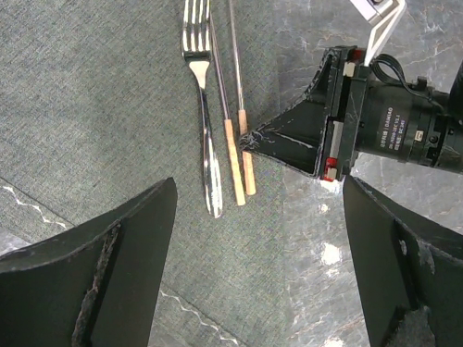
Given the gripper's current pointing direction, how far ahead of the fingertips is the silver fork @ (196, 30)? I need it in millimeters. ~198 millimeters
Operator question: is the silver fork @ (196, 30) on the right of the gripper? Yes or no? no
